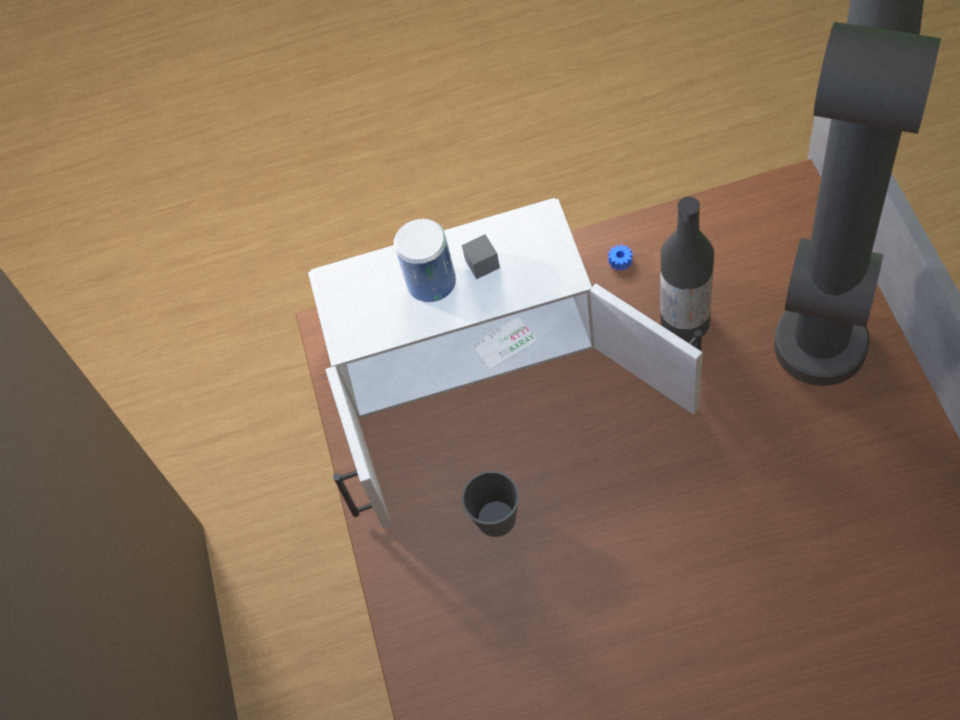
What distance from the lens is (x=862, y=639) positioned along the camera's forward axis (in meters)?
1.747

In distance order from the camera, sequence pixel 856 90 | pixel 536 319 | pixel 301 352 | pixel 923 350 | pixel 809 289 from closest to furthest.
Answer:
pixel 856 90 → pixel 809 289 → pixel 923 350 → pixel 536 319 → pixel 301 352

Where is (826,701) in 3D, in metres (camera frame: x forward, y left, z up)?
(1.713, -0.453, -0.446)

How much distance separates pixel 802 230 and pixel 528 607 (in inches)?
29.53

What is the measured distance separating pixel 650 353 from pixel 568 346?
16.9cm

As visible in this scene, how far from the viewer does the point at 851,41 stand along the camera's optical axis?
1386 millimetres

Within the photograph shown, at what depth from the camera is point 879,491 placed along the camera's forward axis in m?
1.847

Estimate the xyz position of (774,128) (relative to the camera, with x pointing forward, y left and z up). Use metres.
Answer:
(2.989, -0.672, 0.528)

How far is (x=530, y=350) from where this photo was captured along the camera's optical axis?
2018 mm

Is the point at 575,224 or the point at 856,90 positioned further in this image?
the point at 575,224

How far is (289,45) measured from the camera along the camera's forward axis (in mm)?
3298

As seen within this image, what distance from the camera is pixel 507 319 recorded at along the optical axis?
205.0 cm

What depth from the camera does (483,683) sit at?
177.9 cm

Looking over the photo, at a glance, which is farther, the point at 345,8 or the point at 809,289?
the point at 345,8

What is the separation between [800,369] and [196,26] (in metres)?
2.074

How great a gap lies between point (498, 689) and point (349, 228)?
1466mm

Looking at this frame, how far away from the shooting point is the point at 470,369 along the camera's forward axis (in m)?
2.014
